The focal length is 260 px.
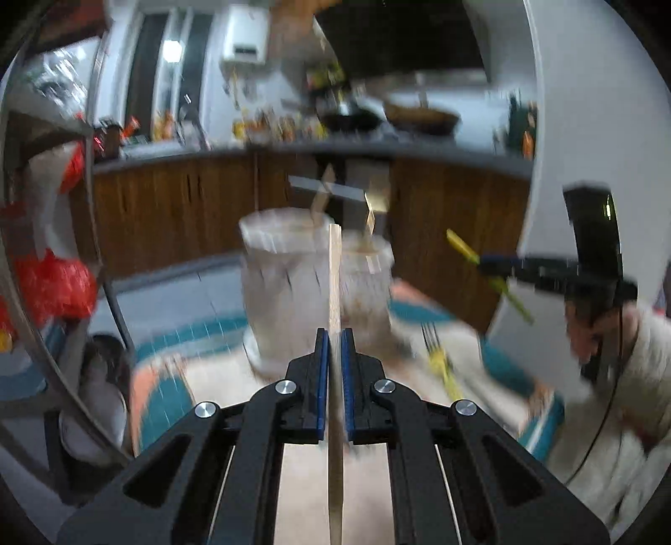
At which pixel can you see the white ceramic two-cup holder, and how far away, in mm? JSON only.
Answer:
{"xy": [285, 289], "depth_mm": 204}

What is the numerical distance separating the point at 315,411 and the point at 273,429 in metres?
0.016

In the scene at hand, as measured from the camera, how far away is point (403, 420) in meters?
0.064

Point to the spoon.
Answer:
(465, 252)

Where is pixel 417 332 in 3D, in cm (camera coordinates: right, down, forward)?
(12.0, 8.1, 34.5)

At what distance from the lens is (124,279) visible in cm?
119.2

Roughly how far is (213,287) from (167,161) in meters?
0.793

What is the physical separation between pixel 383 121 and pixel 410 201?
69.9cm

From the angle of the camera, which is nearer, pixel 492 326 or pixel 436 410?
pixel 436 410

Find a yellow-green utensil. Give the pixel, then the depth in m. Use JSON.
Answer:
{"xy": [442, 369], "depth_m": 0.274}

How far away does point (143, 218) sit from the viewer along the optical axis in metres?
1.154

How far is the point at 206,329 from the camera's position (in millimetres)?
293

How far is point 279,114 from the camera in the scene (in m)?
1.636

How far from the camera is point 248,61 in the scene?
4.588 feet

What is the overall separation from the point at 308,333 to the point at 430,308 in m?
0.253

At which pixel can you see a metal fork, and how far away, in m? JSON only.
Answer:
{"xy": [430, 336], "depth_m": 0.338}

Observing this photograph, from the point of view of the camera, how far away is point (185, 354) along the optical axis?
10.08 inches

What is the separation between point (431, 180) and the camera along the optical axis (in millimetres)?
609

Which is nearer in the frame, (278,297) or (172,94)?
(278,297)

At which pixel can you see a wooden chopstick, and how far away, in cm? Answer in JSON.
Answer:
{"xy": [334, 276], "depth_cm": 15.8}

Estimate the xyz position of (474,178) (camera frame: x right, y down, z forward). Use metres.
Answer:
(0.332, -0.226, 0.509)

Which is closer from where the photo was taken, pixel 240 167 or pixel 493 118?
pixel 493 118
